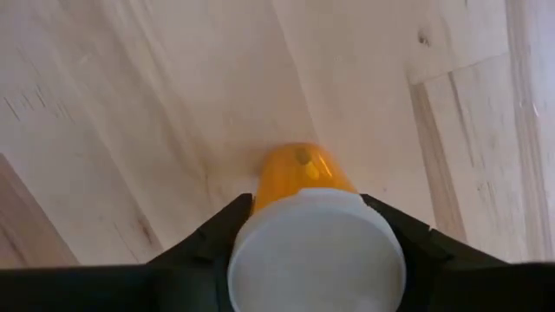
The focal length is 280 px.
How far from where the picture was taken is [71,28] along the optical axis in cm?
10.9

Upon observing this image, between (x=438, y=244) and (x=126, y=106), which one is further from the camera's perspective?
(x=126, y=106)

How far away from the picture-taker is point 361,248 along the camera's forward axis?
0.066 m

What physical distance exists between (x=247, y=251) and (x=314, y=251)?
1.6 cm

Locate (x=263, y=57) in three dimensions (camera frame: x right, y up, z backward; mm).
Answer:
(-8, 41, -114)

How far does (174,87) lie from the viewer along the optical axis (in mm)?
117

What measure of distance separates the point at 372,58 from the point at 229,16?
60 millimetres

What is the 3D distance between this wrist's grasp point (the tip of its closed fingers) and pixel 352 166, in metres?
0.033

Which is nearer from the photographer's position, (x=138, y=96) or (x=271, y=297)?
(x=271, y=297)

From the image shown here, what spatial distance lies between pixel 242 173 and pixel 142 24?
7.3 cm

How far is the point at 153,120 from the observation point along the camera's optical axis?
121mm

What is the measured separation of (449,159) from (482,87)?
0.034 metres

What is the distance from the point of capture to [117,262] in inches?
5.62

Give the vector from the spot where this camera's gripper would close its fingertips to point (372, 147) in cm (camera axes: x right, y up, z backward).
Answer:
(3.0, 2.3, -1.8)

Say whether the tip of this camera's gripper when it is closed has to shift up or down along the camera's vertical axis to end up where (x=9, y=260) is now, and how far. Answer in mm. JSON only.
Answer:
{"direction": "down", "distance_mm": 34}

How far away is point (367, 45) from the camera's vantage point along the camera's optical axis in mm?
114

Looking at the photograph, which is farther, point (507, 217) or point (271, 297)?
point (507, 217)

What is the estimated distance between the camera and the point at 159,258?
2.41 inches

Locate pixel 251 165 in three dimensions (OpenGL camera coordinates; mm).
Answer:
(-14, -4, -129)

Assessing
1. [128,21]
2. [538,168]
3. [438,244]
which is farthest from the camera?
[538,168]

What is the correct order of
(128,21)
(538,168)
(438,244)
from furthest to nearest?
(538,168) > (128,21) > (438,244)

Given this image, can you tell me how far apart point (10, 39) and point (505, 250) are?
0.248m

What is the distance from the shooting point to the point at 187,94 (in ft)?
0.388

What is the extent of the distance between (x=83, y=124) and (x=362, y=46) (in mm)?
123

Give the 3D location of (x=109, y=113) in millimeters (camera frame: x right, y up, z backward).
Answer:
(-74, 19, -120)

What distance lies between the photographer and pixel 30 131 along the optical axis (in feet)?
0.397

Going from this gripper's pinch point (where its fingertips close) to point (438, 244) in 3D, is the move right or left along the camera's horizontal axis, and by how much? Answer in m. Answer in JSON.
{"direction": "right", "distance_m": 0.026}
